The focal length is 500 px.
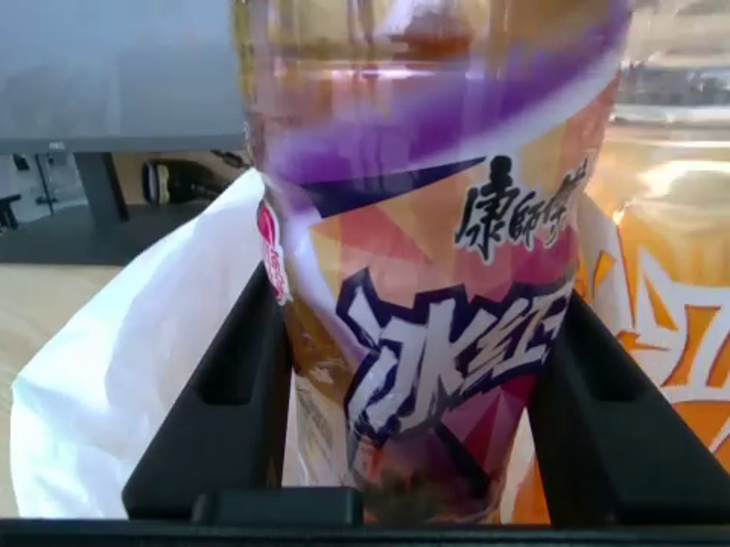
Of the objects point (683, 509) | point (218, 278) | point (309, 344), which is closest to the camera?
point (683, 509)

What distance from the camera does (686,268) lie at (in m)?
0.092

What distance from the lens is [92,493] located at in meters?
0.129

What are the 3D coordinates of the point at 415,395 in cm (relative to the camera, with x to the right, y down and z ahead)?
(0.9, 2.1, 8.6)

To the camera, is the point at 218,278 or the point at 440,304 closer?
the point at 440,304

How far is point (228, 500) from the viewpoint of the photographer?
0.063 meters

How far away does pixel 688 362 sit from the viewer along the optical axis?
10.0 cm

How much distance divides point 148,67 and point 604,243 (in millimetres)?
534

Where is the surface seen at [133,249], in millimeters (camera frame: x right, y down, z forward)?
(-242, -24, 519)

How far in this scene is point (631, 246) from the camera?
0.096 m

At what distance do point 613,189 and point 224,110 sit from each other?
0.466m

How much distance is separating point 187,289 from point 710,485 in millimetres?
164

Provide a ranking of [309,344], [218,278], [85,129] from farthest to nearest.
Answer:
[85,129] > [218,278] > [309,344]

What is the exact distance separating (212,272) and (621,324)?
0.147 meters

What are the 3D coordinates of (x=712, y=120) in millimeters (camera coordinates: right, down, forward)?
(57, -25, 82)

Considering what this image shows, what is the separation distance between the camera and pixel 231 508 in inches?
2.46

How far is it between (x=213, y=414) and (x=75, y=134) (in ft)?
1.917

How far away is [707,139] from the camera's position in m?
0.083

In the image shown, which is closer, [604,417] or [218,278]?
[604,417]

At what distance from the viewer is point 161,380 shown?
0.169m

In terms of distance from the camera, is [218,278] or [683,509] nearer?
[683,509]

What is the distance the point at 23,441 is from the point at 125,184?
1.977ft

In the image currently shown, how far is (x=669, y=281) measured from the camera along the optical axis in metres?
0.094
